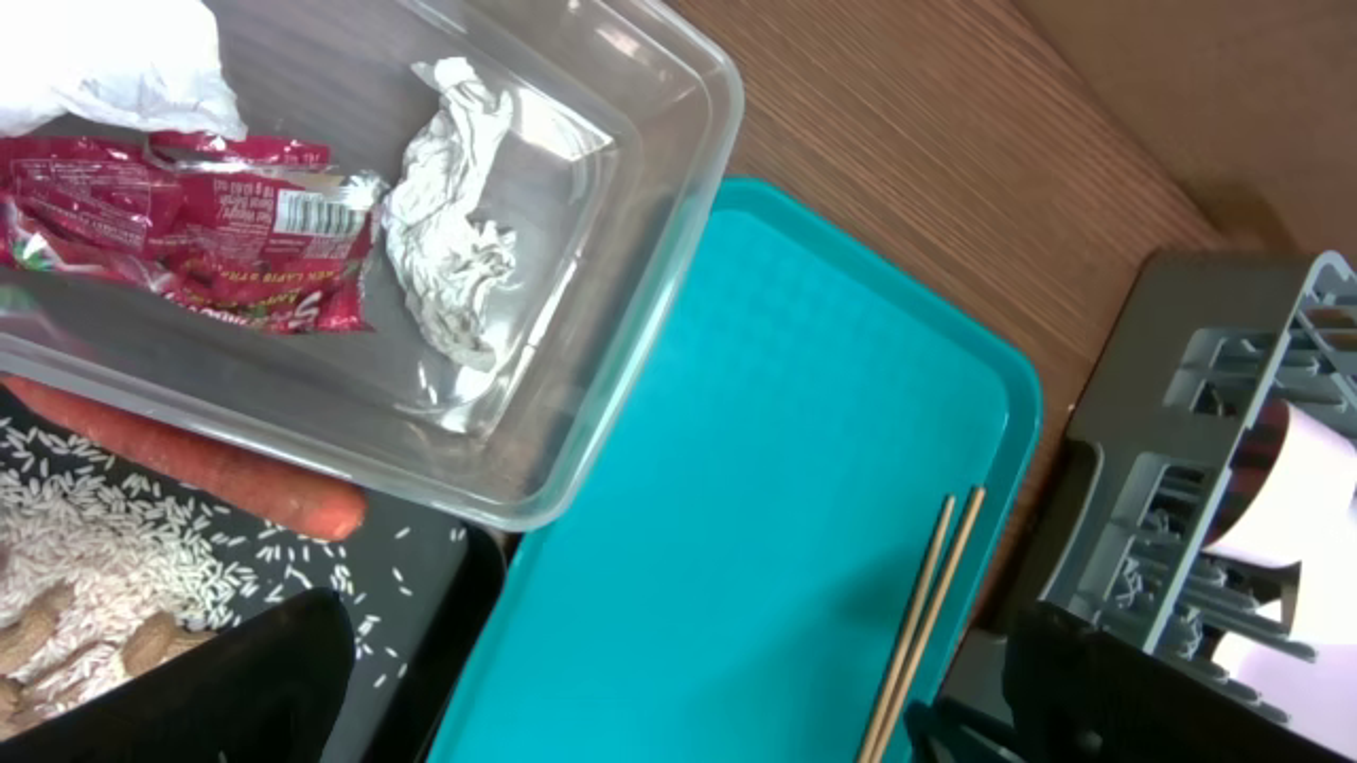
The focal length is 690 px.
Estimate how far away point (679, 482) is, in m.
0.371
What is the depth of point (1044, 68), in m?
0.452
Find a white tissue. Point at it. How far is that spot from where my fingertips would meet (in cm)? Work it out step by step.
Where the fingertips would meet: at (673, 627), depth ≈ 9.5 cm
White tissue: at (450, 253), depth ≈ 28.3 cm
Forward = object depth − fingertip depth = 28.3 − 9.5 = 18.8 cm
Right of the fingertips ≈ -9.4 cm
Down from the fingertips ≈ -8.7 cm
Distance = √(forward² + right² + down²) = √(18.8² + (-9.4)² + (-8.7)²) = 22.7 cm
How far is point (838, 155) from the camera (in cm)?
39.3
